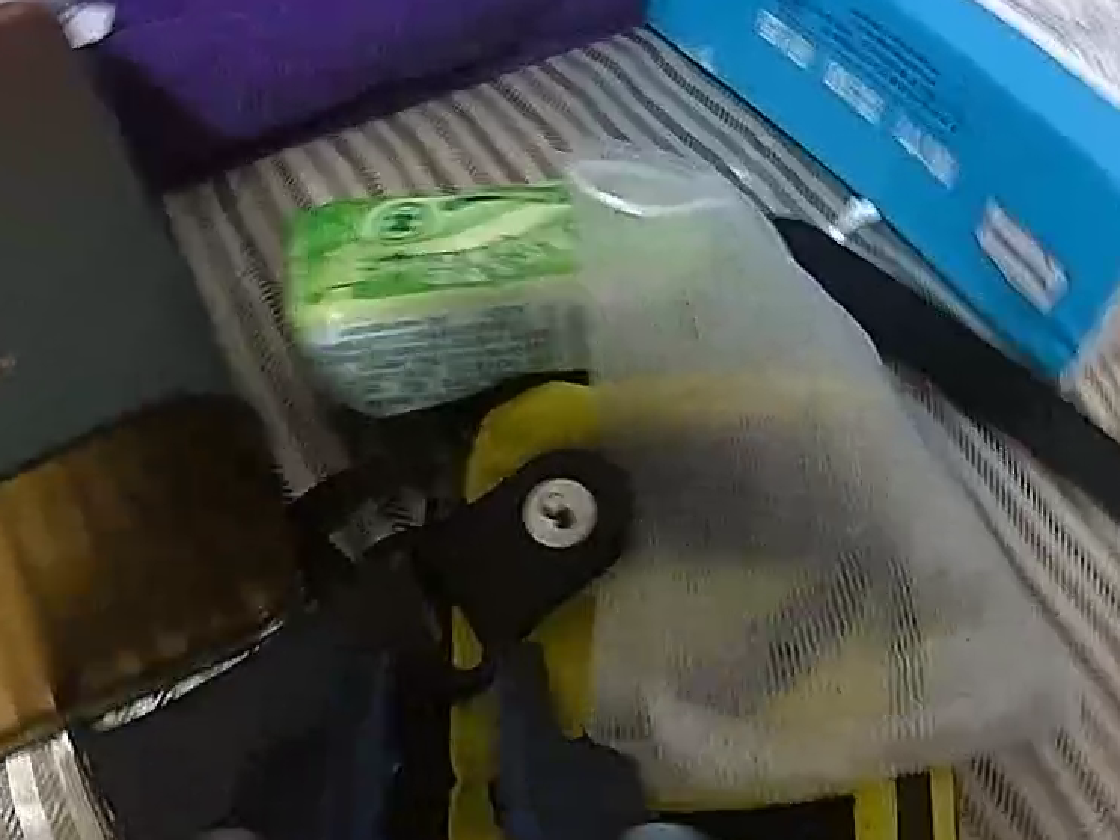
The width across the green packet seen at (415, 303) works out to 4.4 cm.
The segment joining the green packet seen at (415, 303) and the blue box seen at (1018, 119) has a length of 12.2 cm.
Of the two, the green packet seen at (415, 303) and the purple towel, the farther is the purple towel.
